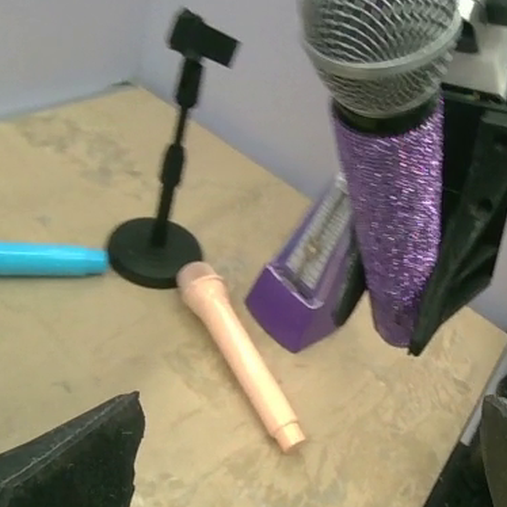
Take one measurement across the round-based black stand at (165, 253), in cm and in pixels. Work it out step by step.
Physical size: about 10.4 cm
Opposite edges: (109, 253), (202, 253)
Size in pixels = 202 - 109 = 93 px
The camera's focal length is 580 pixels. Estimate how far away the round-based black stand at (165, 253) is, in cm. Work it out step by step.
Depth = focal length * physical size / size in pixels = 580 * 10.4 / 93 = 64.9 cm
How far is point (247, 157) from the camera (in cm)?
90.6
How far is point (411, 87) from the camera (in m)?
0.185
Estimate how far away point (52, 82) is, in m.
0.821
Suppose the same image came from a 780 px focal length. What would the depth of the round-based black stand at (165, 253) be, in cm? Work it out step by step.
Depth = focal length * physical size / size in pixels = 780 * 10.4 / 93 = 87.2 cm
